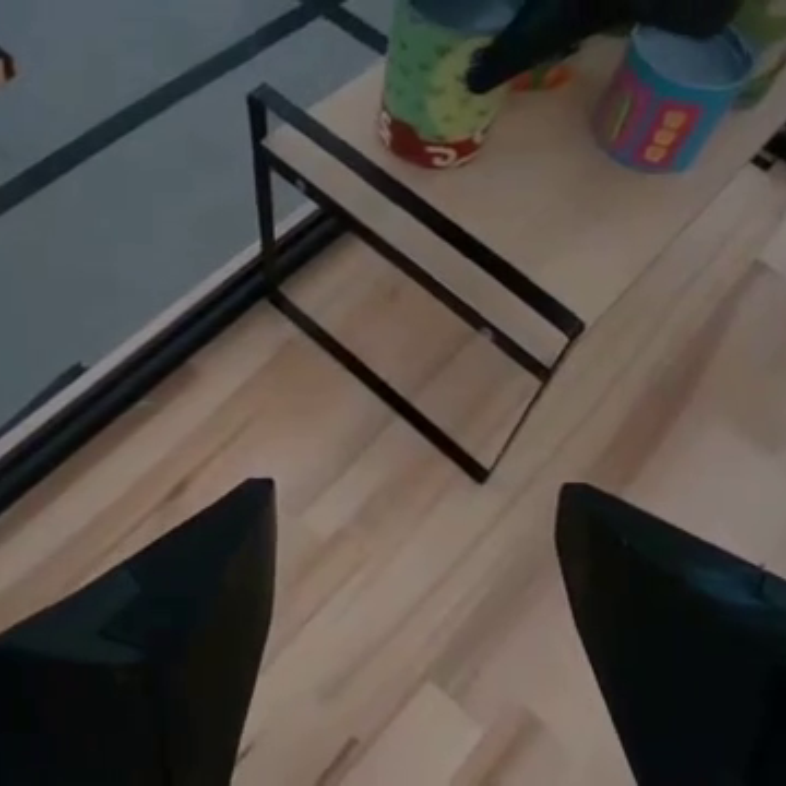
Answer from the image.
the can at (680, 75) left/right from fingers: right: 5.6 inches
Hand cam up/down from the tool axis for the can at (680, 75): up
